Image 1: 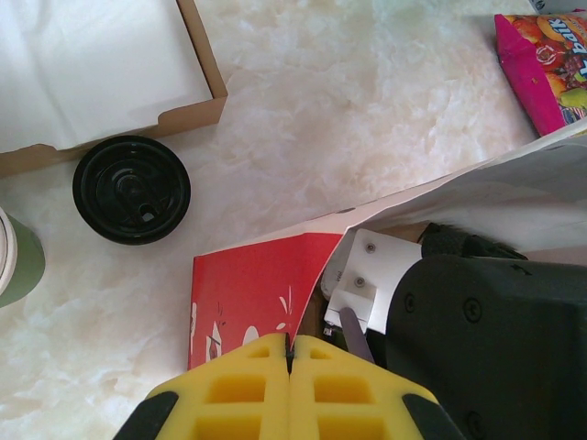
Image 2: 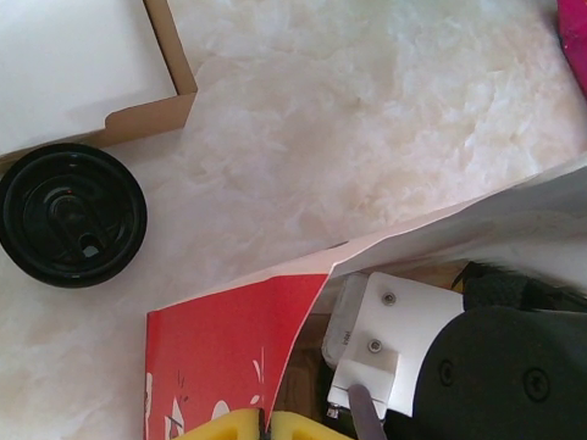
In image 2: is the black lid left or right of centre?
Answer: Left.
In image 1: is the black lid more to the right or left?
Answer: Left.
